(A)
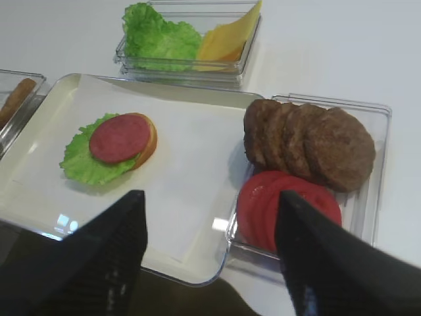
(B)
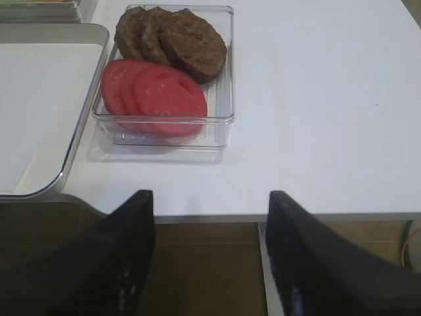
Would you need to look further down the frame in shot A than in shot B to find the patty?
yes
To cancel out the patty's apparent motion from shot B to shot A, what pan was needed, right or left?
right
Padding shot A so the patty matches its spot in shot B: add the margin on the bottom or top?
bottom
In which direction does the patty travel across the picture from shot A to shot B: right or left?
left
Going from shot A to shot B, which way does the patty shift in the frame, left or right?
left
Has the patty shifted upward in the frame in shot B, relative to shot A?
yes
